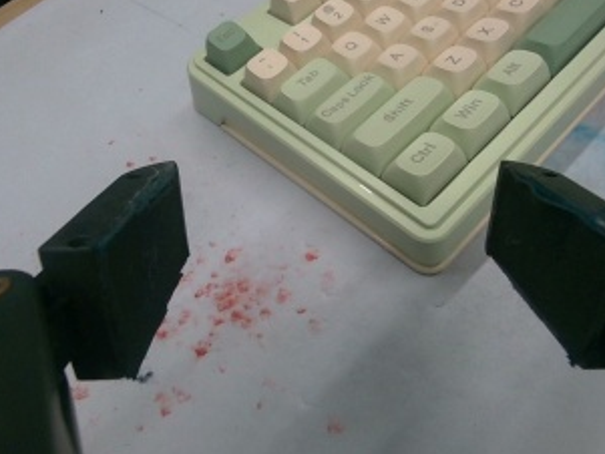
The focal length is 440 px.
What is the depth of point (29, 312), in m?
0.065
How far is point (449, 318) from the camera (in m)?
0.136
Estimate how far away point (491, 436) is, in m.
0.117
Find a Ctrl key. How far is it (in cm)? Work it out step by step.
Pixel: (431, 161)
Edge pixels: (401, 190), (451, 140)
Size in the image = √((451 - 401)² + (190 - 140)²) = 71 px
Actual size ≈ 2.2 cm
Distance from the camera = focal length × actual size / size in the image = 440 × 2.2 / 71 = 13.6 cm
